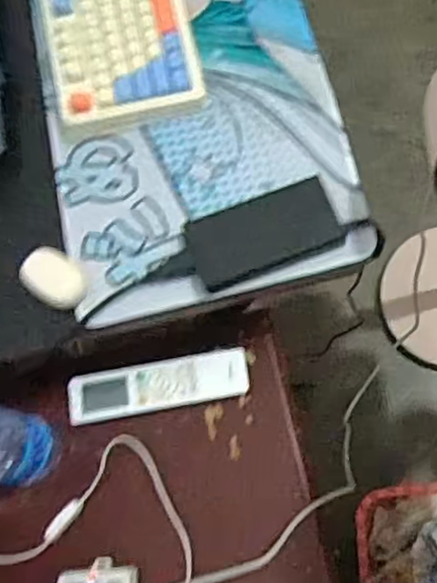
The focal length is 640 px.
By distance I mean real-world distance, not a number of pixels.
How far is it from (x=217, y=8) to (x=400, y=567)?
788mm

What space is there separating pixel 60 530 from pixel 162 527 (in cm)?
10.1

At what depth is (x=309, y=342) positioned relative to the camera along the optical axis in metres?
1.252

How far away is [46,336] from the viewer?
71.9 cm

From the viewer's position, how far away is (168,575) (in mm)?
682

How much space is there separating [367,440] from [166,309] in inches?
28.36

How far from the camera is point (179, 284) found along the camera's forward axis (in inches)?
24.67

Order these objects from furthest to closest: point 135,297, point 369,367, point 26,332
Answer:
point 369,367
point 26,332
point 135,297

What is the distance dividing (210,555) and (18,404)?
0.261m

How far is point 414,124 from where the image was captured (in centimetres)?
136.8

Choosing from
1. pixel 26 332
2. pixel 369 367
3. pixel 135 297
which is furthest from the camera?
pixel 369 367

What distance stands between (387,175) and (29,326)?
95.1 cm

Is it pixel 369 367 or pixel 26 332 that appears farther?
pixel 369 367

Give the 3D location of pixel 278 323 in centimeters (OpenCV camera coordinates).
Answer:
(12.3, 6.3, 125.7)

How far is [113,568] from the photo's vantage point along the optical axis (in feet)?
2.191

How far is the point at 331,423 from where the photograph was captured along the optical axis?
48.06 inches

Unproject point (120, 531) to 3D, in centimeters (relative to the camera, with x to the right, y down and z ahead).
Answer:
(-9.9, 25.4, 69.9)

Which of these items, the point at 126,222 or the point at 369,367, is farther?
the point at 369,367

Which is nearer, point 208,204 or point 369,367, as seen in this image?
point 208,204

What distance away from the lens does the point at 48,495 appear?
73.3cm

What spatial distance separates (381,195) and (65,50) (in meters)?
0.905

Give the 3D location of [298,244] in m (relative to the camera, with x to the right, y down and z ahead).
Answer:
(0.080, -0.045, 0.616)

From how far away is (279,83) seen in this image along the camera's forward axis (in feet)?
2.238
